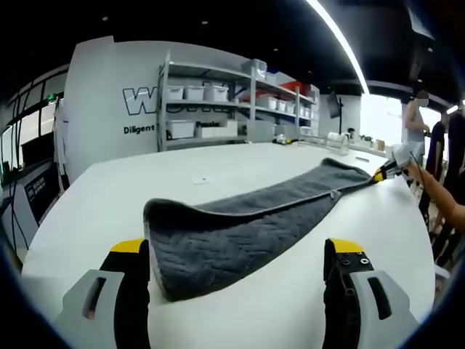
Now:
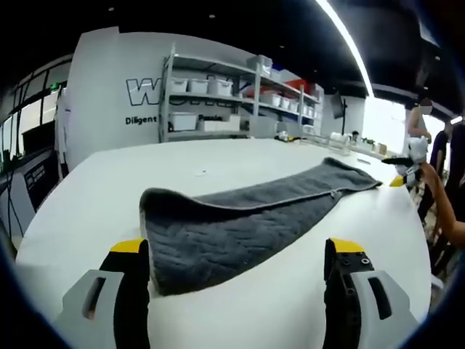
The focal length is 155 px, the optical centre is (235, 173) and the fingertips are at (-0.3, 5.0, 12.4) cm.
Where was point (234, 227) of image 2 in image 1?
[235, 234]
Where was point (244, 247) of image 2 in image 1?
[245, 252]
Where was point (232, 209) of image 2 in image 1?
[233, 215]
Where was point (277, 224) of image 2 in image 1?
[277, 228]
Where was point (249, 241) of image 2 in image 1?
[250, 246]
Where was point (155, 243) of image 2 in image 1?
[159, 251]
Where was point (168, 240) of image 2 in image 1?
[171, 248]
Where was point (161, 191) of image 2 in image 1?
[164, 201]
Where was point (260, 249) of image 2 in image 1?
[261, 252]
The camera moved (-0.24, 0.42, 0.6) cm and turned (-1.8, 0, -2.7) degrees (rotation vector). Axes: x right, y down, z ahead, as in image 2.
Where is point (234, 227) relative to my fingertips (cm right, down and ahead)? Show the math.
Same point in image 1: (235, 234)
Lens distortion: small
Without the rotation = (235, 234) rotated by (1.8, 0, 2.7) degrees = (232, 228)
Shift in x = 232 - 234 = -2 px, too small to triangulate
Estimated depth ~ 18.8 cm
Right of the camera ~ -0.2 cm
Down from the camera ~ 6.9 cm
From the fingertips = (right, down, depth) - fingertips = (-0.2, 6.9, 18.8) - (-0.3, 5.0, 12.4) = (0.1, 1.9, 6.4) cm
Would the fingertips close on that exact spot? no
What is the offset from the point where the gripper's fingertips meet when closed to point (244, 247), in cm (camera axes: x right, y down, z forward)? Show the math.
Same point in image 1: (245, 252)
Lens distortion: small
Without the rotation = (245, 252) rotated by (1.8, 0, 2.7) degrees = (241, 246)
Shift in x = 241 - 244 = -3 px, too small to triangulate
Estimated depth ~ 15.4 cm
Right of the camera ~ 1.0 cm
Down from the camera ~ 8.0 cm
From the fingertips = (right, down, depth) - fingertips = (1.0, 8.0, 15.4) - (-0.3, 5.0, 12.4) = (1.3, 3.0, 3.0) cm
Would the fingertips close on that exact spot? no
